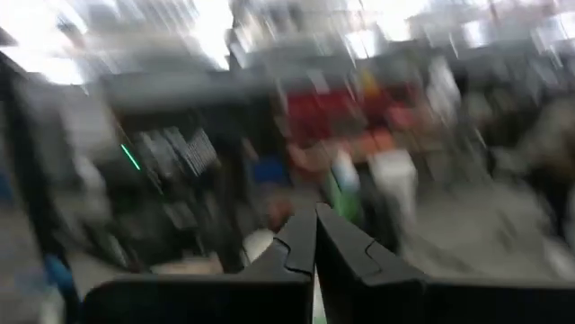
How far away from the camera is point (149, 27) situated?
121.12 inches

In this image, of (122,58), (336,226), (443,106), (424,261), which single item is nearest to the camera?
(336,226)

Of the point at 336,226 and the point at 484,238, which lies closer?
the point at 336,226

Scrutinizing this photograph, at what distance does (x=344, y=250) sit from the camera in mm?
69

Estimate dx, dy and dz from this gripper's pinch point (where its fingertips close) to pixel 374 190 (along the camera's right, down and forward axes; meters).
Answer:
(0.712, 0.209, 2.354)

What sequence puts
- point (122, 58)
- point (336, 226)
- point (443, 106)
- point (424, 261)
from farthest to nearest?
point (443, 106)
point (122, 58)
point (424, 261)
point (336, 226)

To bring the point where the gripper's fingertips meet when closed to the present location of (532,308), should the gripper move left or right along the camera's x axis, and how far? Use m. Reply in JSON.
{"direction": "right", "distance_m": 0.019}

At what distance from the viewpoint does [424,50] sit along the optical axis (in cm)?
341.8

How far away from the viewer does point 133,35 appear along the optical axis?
305.1 centimetres

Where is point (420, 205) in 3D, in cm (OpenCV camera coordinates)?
(151.8, 48.8, 334.9)

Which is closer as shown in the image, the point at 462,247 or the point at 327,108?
the point at 462,247

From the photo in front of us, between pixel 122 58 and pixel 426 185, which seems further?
pixel 426 185

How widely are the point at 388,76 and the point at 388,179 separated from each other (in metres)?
1.399

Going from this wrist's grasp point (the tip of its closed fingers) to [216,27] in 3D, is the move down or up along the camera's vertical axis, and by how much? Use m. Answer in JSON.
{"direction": "up", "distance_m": 1.527}

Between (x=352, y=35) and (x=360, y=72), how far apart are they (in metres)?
0.444

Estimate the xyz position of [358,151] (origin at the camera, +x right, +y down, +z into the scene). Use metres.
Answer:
(0.823, -0.140, 3.421)

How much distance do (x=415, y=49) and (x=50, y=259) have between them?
12.488 ft

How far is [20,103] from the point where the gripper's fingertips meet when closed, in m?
0.717

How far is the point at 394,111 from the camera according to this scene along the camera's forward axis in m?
3.613

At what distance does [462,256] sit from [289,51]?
2.750 meters

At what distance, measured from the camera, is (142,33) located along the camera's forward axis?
10.062ft

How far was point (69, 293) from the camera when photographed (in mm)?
613

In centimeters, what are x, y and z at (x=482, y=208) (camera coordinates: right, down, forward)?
(201.2, 46.7, 299.7)

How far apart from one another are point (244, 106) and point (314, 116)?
0.880m

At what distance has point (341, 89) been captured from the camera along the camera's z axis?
3605mm

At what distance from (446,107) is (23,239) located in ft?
18.284

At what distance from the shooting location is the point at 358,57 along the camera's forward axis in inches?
138.36
